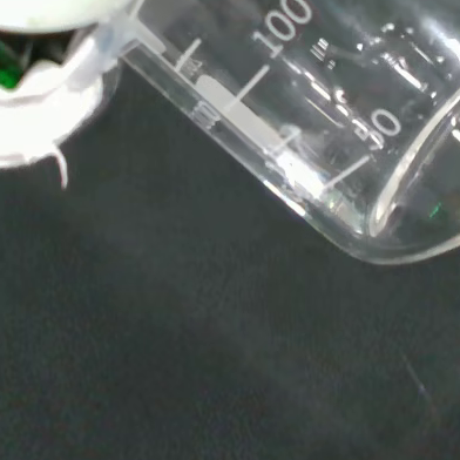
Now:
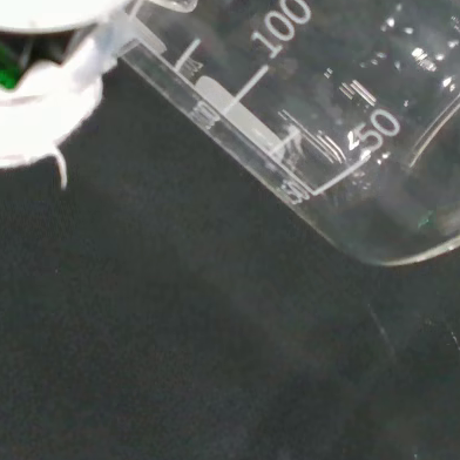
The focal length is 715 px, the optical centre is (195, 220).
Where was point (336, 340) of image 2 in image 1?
[368, 400]
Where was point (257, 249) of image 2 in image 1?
[272, 297]
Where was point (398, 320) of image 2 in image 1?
[440, 377]
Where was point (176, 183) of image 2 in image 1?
[180, 227]
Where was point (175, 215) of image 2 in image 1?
[179, 261]
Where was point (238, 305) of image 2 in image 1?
[253, 360]
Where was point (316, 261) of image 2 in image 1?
[340, 309]
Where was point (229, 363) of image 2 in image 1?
[244, 425]
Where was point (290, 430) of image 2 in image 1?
out of view
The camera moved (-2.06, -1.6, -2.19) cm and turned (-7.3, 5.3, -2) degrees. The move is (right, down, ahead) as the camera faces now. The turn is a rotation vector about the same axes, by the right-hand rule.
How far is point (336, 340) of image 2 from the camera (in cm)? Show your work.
In image 1: (368, 400)
Lens distortion: small
Without the rotation = (368, 400) rotated by (7.3, -5.3, 2) degrees = (292, 308)
Disparity in x = 292 − 336 = -44 px
Pixels from centre = 292 − 195 = 97 px
Depth = (focal length × move right − pixels from centre × move ahead) / disparity = (715 × (-2.06) − 97 × (-2.19)) / (-44) = (-1472.9 − (-212.43)) / (-44) = -1260.47 / (-44) = 28.6 cm
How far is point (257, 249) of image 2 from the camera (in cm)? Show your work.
In image 1: (272, 297)
Lens distortion: small
Without the rotation = (272, 297) rotated by (7.3, -5.3, 2) degrees = (204, 207)
Disparity in x = 204 − 257 = -53 px
Pixels from centre = 204 − 195 = 9 px
Depth = (focal length × move right − pixels from centre × move ahead) / disparity = (715 × (-2.06) − 9 × (-2.19)) / (-53) = (-1472.9 − (-19.71)) / (-53) = -1453.19 / (-53) = 27.4 cm
